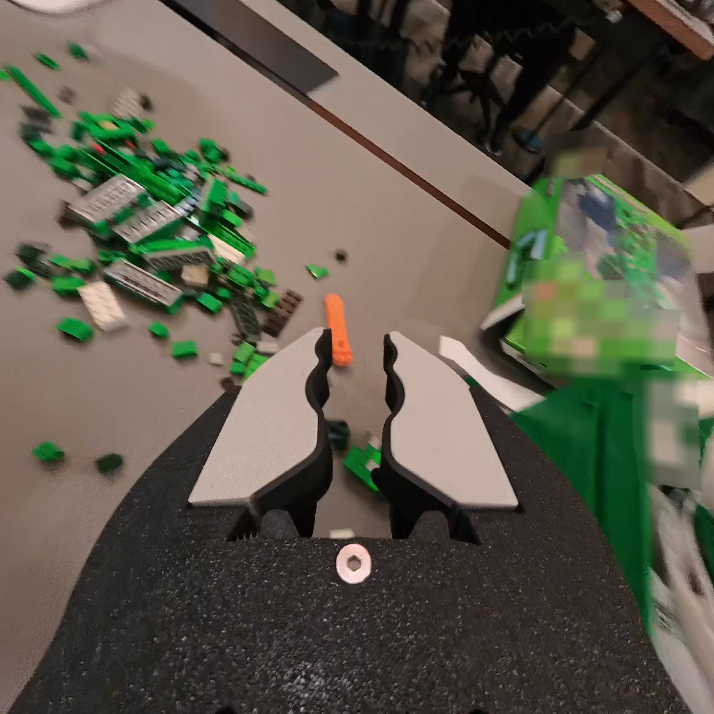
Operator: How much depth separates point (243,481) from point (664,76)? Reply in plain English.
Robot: Something like 2412 millimeters.
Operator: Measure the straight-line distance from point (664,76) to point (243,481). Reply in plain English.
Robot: I get 4238 millimeters.
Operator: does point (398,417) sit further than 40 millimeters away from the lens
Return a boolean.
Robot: true
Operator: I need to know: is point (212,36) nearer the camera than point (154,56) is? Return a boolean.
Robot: false
